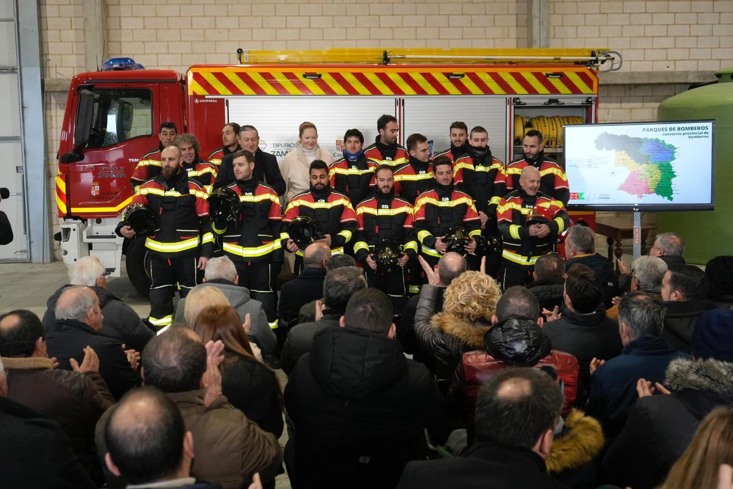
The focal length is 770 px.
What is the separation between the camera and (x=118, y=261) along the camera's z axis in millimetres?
9078

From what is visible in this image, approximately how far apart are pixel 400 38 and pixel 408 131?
4481mm

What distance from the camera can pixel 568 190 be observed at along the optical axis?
779 centimetres

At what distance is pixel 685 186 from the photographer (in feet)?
24.3

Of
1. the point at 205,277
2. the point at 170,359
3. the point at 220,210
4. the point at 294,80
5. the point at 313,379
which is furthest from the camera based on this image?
the point at 294,80

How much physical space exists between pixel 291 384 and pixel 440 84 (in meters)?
6.12

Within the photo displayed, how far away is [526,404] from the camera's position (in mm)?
2262

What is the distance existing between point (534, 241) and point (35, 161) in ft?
29.8

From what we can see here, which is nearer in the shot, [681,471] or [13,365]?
[681,471]

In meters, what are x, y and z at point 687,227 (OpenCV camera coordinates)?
(4.71, -0.26, 11.30)

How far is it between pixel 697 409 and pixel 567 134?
220 inches

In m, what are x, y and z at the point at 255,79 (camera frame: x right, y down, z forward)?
(-1.25, -1.85, 8.67)

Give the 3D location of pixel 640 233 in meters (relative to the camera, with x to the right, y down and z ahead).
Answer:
(2.64, -0.10, 7.42)

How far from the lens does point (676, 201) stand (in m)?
7.45

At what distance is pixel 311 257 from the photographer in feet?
18.6

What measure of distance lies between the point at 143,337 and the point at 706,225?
897 centimetres

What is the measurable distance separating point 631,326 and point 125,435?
7.90 ft

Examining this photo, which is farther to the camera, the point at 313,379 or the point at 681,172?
the point at 681,172

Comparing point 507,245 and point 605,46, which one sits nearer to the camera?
point 507,245

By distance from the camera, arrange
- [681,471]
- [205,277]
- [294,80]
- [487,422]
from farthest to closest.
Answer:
[294,80]
[205,277]
[487,422]
[681,471]

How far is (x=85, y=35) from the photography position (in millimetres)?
12508

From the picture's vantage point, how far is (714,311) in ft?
10.2

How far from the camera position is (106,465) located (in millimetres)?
2281
